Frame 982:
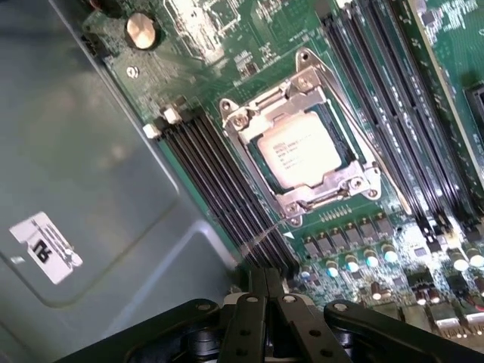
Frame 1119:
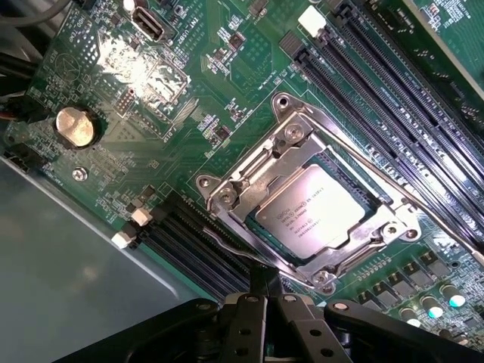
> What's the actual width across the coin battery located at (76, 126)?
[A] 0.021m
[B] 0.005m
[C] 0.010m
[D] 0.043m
[A]
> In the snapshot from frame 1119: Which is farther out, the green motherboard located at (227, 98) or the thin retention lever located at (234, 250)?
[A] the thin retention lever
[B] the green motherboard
[A]
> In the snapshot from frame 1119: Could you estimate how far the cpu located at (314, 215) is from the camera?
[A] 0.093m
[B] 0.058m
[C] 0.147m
[C]
